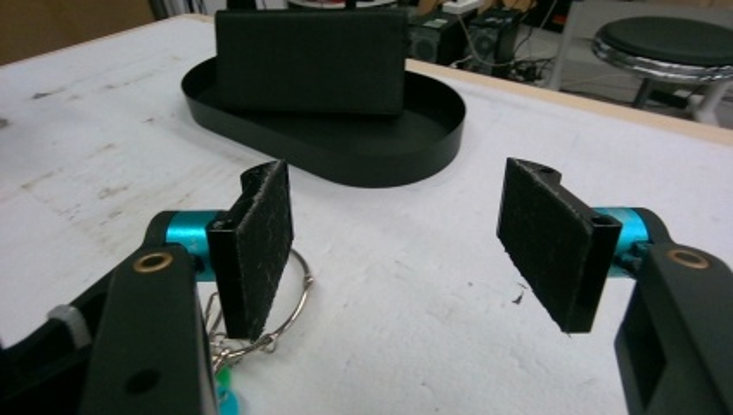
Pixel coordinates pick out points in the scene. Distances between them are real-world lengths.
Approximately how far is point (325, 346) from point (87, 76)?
0.490m

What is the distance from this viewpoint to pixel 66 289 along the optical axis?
0.222 metres

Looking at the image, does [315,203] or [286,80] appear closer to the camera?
[315,203]

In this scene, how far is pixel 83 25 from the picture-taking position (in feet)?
5.197

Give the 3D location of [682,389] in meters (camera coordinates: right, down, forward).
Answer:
(0.045, 0.026, 0.053)

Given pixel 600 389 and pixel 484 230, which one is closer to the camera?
pixel 600 389

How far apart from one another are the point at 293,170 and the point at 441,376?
0.194 metres

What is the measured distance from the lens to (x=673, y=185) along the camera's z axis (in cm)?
28.0

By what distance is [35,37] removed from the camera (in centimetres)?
149.5

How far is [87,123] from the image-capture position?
0.376 m

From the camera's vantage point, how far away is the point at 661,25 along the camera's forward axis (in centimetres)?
90.1

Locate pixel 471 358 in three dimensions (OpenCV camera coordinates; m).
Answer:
(0.051, 0.075, 0.184)

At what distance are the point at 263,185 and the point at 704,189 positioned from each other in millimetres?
331

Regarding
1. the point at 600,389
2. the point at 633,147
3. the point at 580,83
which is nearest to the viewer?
the point at 600,389

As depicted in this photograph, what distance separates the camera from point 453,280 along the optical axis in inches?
8.63

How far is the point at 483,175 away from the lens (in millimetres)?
294

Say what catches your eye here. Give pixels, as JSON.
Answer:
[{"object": "ring", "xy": [289, 300]}]

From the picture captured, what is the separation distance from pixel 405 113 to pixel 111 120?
0.981ft
